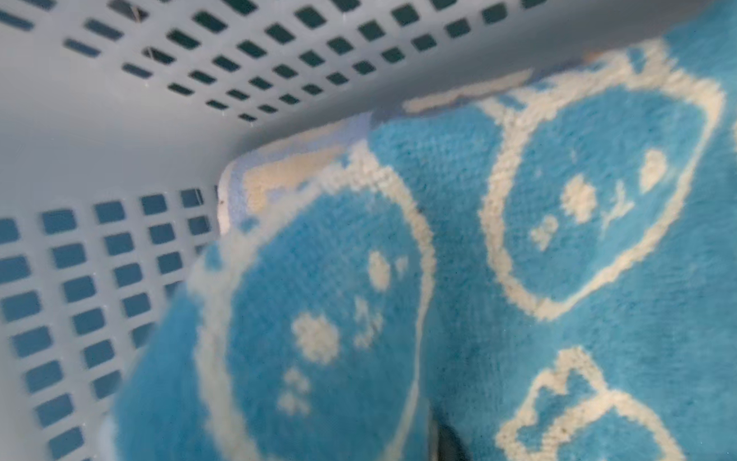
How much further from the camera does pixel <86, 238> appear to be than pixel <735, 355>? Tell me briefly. I'd say 4 cm.
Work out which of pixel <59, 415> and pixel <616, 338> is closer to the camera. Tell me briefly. Pixel <616, 338> is nearer the lens.
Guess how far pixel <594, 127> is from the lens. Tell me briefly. It's about 7 cm away.
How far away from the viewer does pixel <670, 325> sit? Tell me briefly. About 9 cm from the camera.
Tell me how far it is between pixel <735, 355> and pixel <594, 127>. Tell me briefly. Approximately 7 cm.
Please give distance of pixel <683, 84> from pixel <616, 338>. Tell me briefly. It comes to 6 cm.
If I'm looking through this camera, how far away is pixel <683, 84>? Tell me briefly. Maybe 7 cm.
